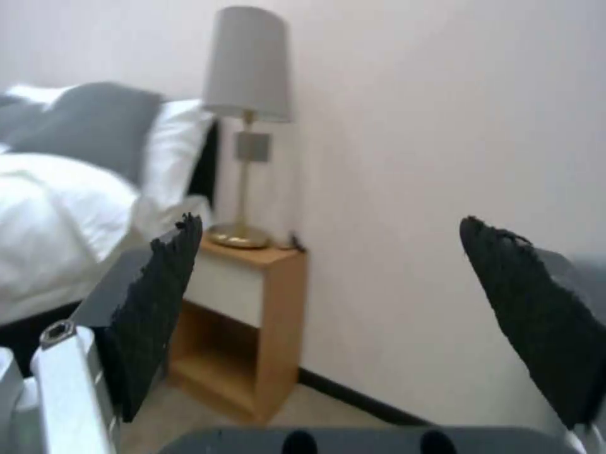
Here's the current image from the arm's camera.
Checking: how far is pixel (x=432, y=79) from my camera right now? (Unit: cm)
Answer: 105.0
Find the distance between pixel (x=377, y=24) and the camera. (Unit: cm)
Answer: 111.9
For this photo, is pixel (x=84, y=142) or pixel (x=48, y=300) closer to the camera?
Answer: pixel (x=48, y=300)
